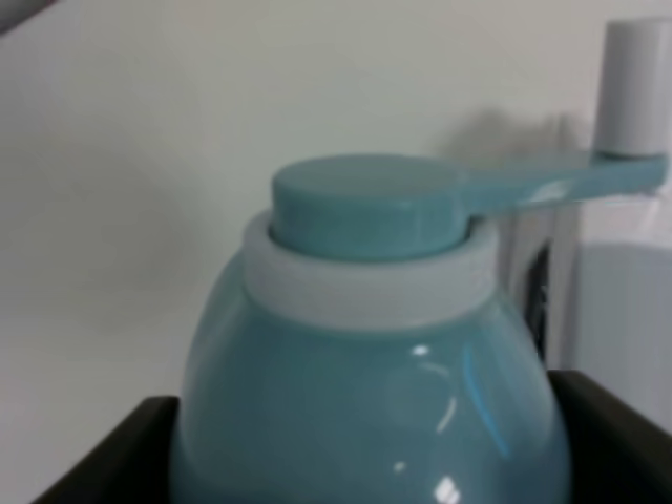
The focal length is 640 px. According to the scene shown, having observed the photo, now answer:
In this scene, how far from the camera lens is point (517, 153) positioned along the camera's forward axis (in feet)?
0.86

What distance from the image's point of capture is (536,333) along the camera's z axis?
268mm

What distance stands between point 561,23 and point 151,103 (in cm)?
16.9

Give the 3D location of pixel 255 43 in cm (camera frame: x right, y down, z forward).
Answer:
(-3.2, -8.4, 26.2)

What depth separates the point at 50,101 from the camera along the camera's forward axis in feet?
0.88

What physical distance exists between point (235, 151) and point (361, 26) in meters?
0.07

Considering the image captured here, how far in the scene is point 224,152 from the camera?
267mm

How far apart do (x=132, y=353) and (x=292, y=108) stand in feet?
0.41

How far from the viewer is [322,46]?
10.29 inches

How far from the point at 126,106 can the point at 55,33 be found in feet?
0.14

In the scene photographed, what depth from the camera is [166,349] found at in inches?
10.90

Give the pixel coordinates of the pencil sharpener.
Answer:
(368, 390)

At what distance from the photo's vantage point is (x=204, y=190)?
0.27 meters

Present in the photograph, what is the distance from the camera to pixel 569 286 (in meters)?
0.27

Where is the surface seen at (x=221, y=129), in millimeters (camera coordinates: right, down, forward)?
(-47, -49, 266)
